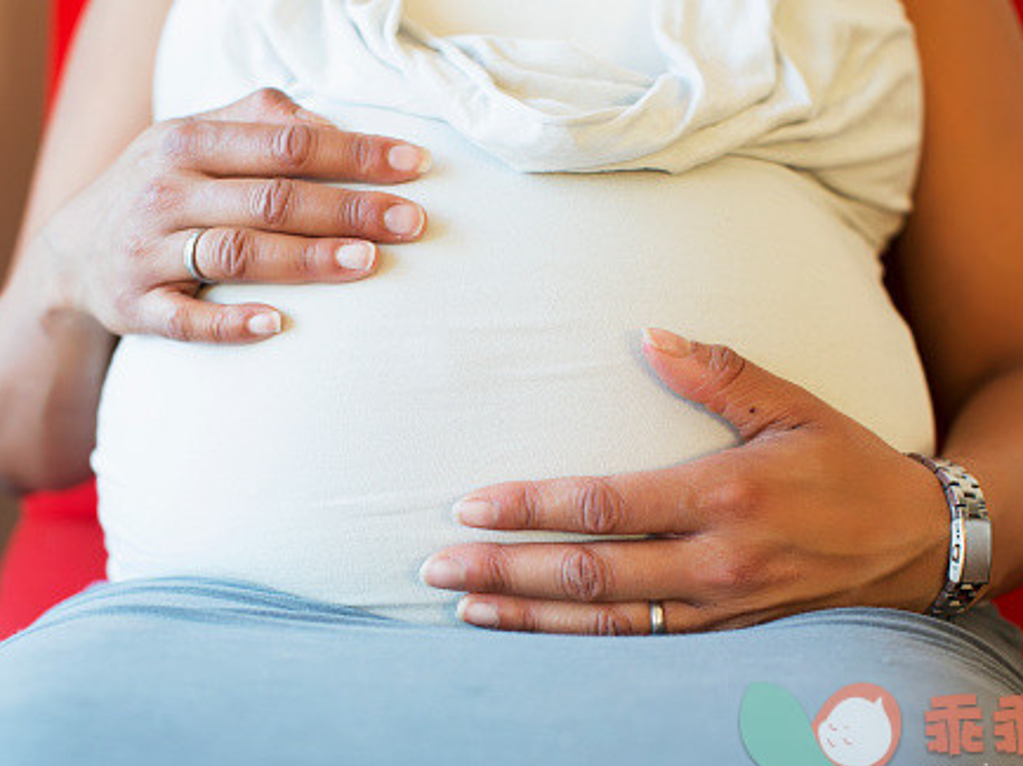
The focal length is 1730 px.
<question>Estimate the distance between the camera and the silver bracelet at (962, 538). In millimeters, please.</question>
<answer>622 mm</answer>
